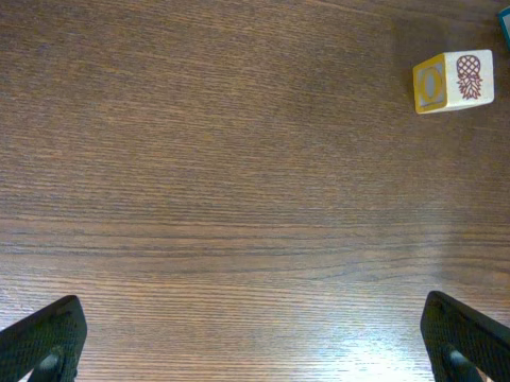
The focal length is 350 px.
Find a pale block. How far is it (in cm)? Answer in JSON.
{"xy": [454, 75], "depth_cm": 19.0}
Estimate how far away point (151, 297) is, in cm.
20.5
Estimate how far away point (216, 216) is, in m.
0.21
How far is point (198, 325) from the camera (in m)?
0.21
